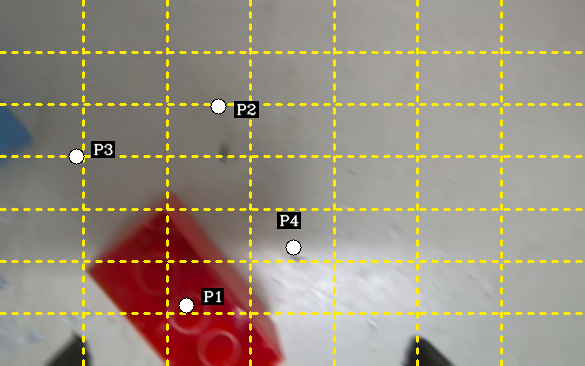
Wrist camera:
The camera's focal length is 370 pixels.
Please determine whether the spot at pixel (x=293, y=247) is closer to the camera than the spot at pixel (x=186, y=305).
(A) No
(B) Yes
(A)
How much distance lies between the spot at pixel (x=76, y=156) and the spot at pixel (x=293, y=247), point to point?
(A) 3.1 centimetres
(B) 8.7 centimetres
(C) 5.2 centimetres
(B)
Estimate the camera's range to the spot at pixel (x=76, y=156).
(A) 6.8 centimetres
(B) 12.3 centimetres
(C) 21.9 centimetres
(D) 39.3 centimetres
(B)
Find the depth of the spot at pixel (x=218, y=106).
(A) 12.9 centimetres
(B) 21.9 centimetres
(A)
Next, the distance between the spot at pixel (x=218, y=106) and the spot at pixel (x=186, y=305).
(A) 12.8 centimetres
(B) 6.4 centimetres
(B)
